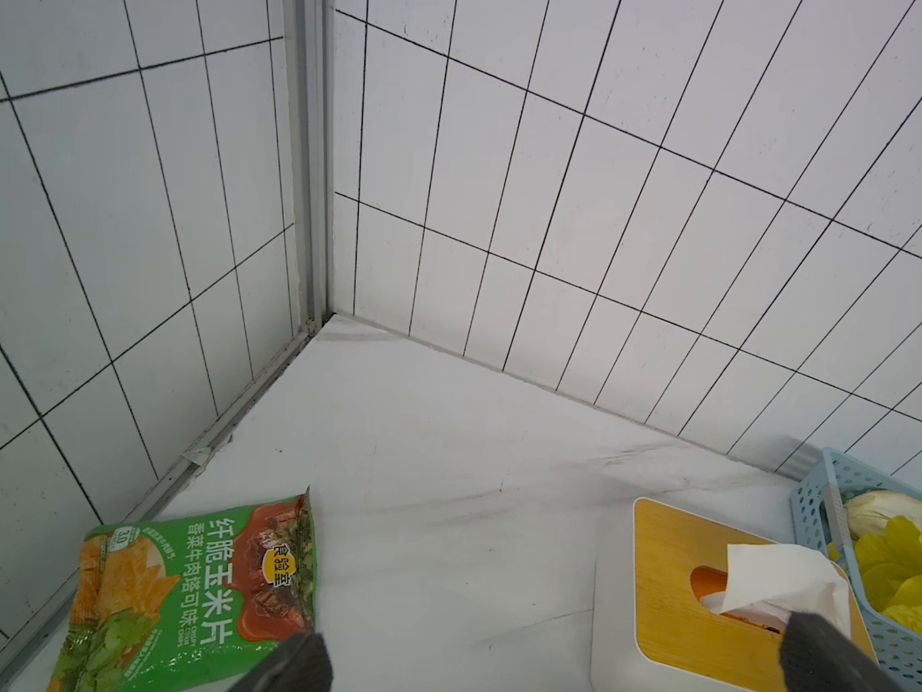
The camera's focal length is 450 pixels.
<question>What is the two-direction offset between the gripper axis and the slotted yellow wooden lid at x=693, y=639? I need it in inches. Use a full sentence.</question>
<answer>The in-plane displacement from the gripper axis to the slotted yellow wooden lid at x=693, y=639 amounts to 4.6 inches right and 8.2 inches down.</answer>
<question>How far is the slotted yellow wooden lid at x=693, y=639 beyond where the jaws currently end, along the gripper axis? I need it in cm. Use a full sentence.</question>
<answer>The axial distance from the jaws to the slotted yellow wooden lid at x=693, y=639 is 15.3 centimetres.</answer>
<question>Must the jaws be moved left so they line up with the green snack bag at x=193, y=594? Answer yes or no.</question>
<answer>Yes.</answer>
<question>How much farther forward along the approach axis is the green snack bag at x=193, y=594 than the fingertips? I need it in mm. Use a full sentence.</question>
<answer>The approach-axis offset between the TCP and the green snack bag at x=193, y=594 is 150 millimetres.</answer>
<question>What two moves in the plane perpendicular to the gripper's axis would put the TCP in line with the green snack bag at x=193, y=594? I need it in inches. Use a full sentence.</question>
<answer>The alignment correction needed for the green snack bag at x=193, y=594 in the gripper's own frame is 8.8 inches left and 6.4 inches down.</answer>
